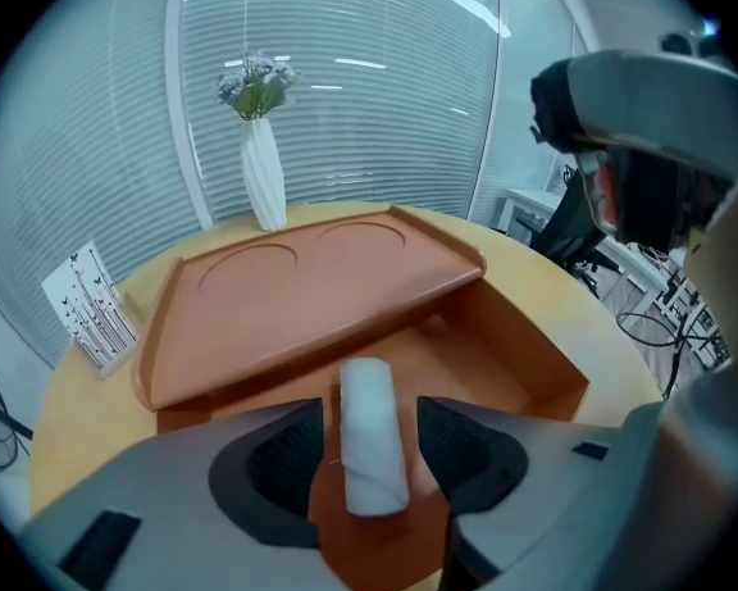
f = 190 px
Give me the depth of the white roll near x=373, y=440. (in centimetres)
8.4 cm

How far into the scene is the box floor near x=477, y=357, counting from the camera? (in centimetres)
15.4 cm

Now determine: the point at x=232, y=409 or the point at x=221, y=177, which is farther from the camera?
The point at x=221, y=177

